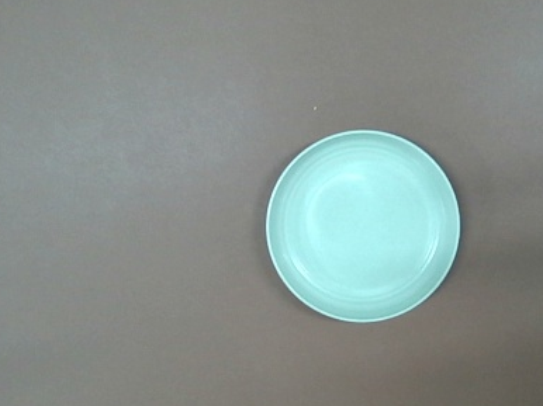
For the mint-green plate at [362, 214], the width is 18.7cm.
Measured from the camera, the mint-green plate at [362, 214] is 54.3cm away.
